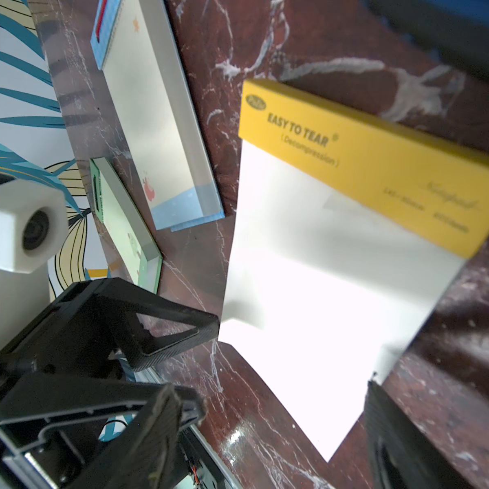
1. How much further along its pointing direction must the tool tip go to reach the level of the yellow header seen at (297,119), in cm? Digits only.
3.6
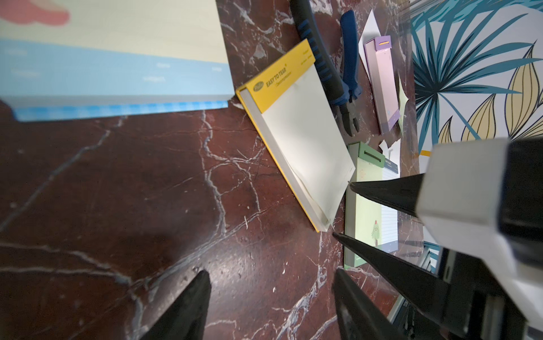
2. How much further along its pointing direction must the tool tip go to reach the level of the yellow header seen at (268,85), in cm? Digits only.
8.6
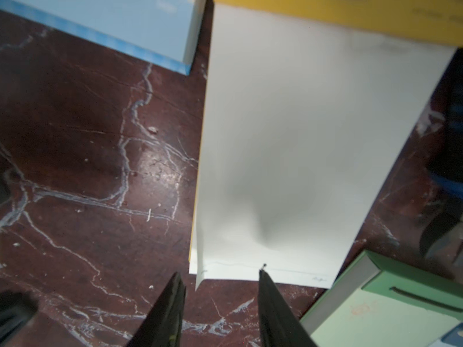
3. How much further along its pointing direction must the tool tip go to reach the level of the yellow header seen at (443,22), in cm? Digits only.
1.9
